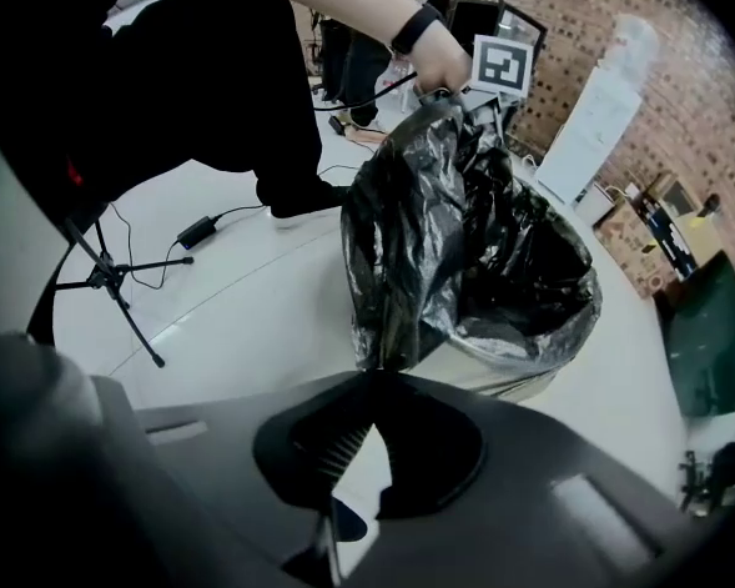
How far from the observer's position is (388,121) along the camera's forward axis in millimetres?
1023

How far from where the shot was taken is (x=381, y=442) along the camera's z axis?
31.0cm

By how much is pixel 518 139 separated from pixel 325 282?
1.870 m

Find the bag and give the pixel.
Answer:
(387, 279)

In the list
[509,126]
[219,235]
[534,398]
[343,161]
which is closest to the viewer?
[534,398]

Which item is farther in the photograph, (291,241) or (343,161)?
(343,161)

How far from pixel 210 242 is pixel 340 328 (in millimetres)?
493

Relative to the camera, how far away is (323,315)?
0.412 meters

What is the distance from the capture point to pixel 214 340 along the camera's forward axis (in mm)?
363

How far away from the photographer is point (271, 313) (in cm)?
40.4

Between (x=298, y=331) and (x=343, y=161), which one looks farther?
(x=343, y=161)

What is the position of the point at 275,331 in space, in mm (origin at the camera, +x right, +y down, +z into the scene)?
(-200, 83, 387)

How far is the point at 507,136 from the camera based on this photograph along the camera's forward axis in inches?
40.26

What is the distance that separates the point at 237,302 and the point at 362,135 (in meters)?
0.972

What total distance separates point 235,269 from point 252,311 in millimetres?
145

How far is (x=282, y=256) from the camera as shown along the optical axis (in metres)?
0.473

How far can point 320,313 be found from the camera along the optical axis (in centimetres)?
41.2

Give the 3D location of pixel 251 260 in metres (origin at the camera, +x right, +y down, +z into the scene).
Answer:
(-0.315, -0.087, 0.462)
